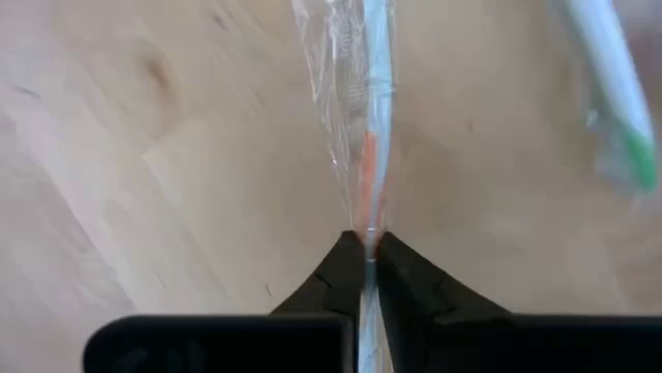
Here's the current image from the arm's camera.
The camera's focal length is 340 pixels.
**Would you say the point at 159,269 is behind the point at 306,92, depth-wise, from the camera's view? (yes/no)**
Yes

**Taking the point at 519,35 as the closer one, how much farther is the point at 174,164, in cm? A rough figure will do.**
Approximately 3 cm.

**At what distance from the camera does the point at 421,189 appear, in cm? A rough figure will do.**
Roughly 12 cm from the viewpoint.

**what is distance of the point at 236,222 to the camera
In cm, please. A rough figure will do.**
It's 13 cm away.

**Tell me if the point at 101,128 is beyond 30 cm from the camera. (yes/no)**
No

**Judging from the image, how far is the point at 519,35 from the point at 421,189, in cm? A rough figure will do.**
Looks like 6 cm.

